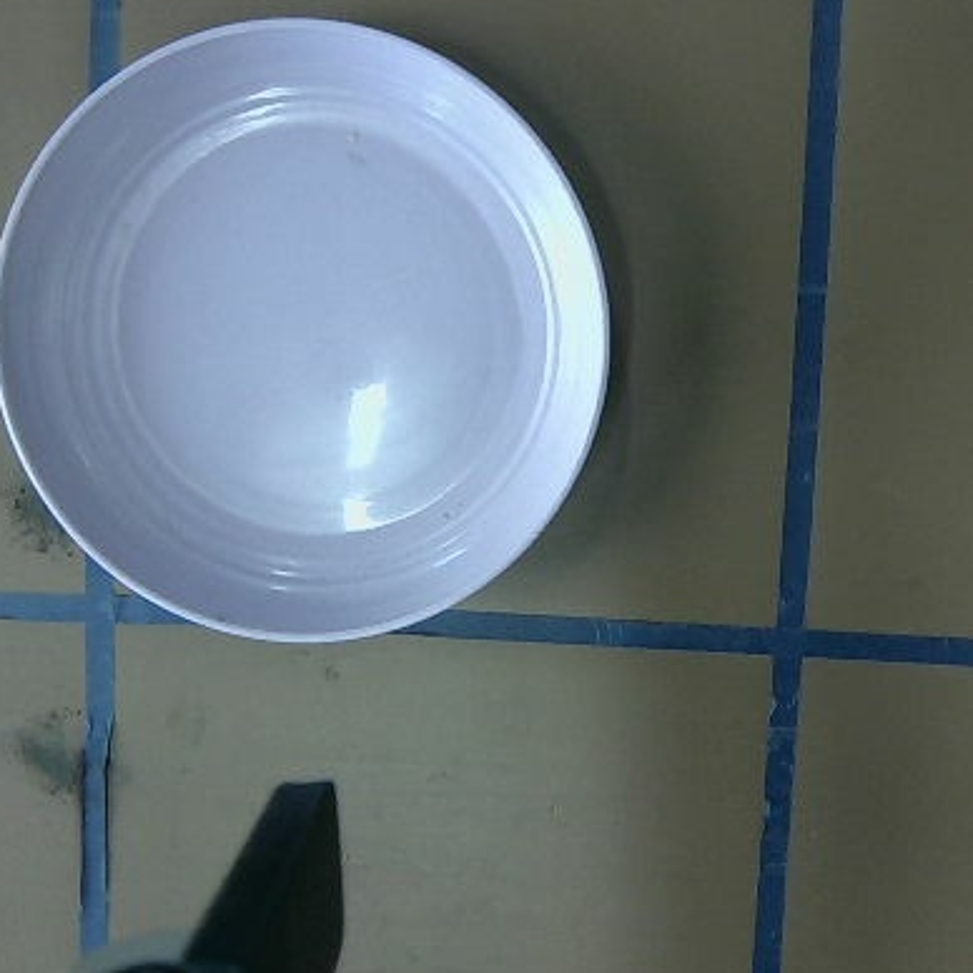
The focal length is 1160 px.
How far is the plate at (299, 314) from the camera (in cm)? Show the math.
Physical size ≈ 20.0 cm
Edges: (298, 21), (298, 638)
Size in the image = 638 − 21 = 617 px
Distance = focal length × physical size ÷ size in the image = 1160 × 20.0 ÷ 617 = 37.6 cm
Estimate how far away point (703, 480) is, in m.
0.402
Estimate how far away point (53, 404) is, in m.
0.387
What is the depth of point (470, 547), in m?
0.390
